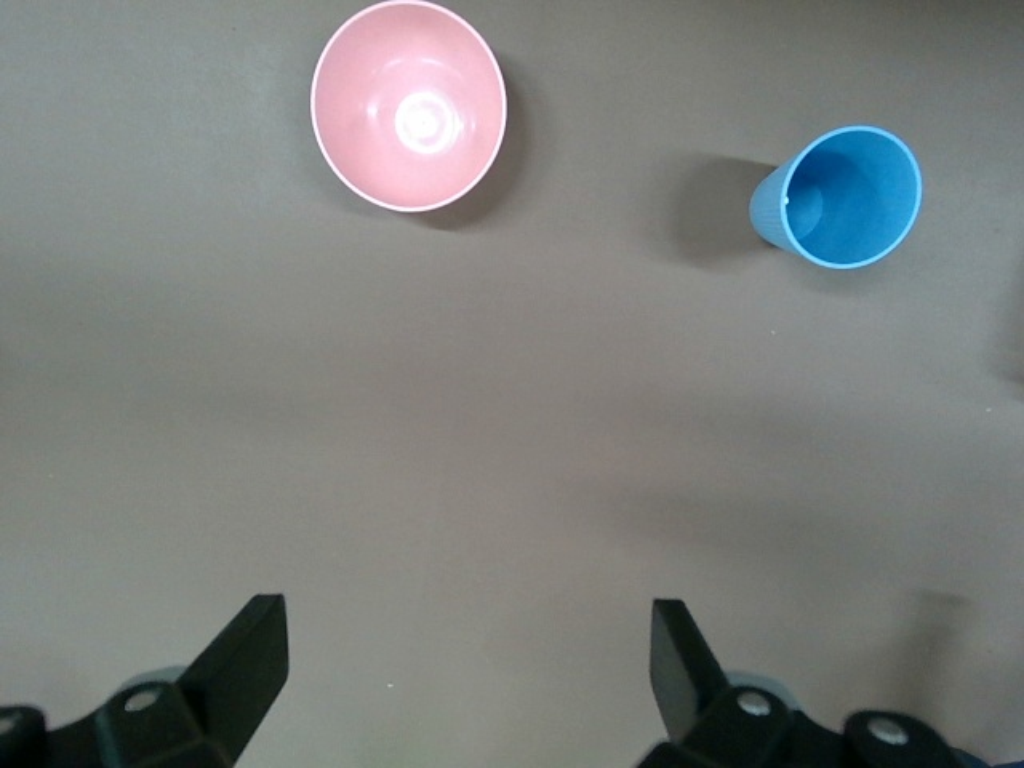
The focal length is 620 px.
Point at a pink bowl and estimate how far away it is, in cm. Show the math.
Pixel: (407, 100)
Edge pixels: (311, 105), (506, 105)
Size in the image = 506 − 311 = 195 px
Real size ≈ 13.7 cm
Depth = focal length × real size ÷ size in the image = 620 × 13.7 ÷ 195 = 43.6 cm
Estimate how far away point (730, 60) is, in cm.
45.2
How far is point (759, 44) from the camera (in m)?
0.449
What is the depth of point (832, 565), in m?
0.533
